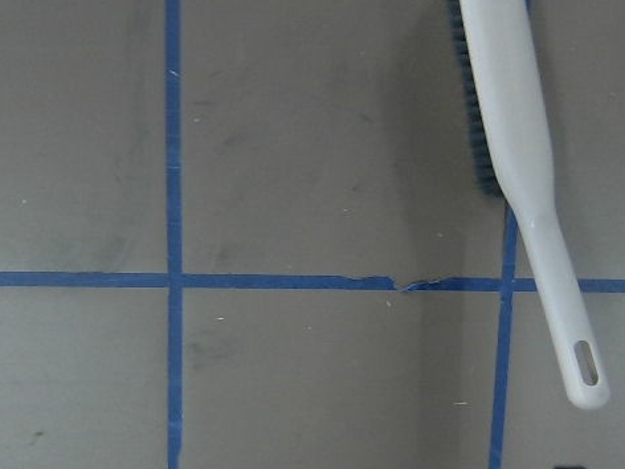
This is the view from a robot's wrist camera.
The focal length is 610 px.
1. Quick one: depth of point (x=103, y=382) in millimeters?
around 426 mm
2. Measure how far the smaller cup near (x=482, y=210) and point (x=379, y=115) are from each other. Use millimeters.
I can't see the smaller cup here.
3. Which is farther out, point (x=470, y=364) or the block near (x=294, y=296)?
I'd need a view that shows the block, and this one doesn't.
